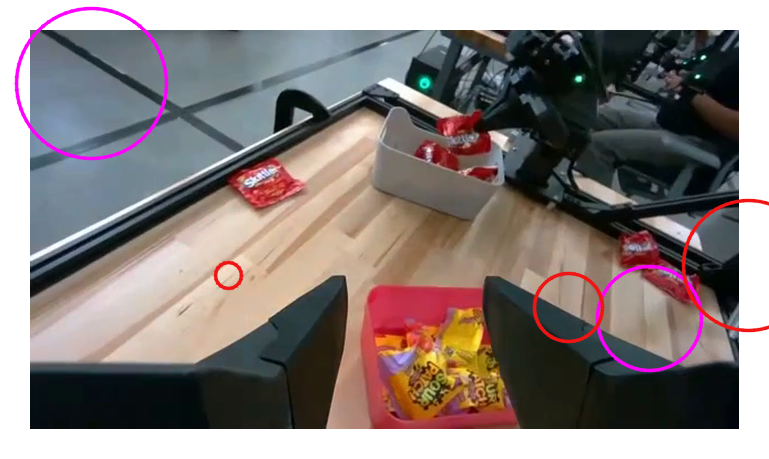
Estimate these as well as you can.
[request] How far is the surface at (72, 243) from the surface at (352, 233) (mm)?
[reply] 299
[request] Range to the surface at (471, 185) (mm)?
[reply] 514
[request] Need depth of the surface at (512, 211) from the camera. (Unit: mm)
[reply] 622
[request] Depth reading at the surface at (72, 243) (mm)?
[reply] 355
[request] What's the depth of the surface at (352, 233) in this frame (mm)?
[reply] 485
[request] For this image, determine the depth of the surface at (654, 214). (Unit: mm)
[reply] 602
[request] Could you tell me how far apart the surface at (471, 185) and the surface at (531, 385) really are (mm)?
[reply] 456
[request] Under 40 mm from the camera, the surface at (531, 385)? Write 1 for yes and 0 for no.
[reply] 0
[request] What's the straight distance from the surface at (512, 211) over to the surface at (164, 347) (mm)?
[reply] 534
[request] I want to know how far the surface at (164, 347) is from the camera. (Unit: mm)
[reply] 323
